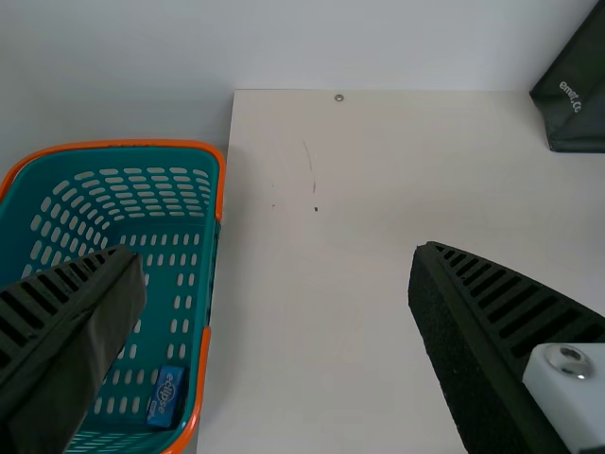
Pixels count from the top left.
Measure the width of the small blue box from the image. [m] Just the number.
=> 0.038
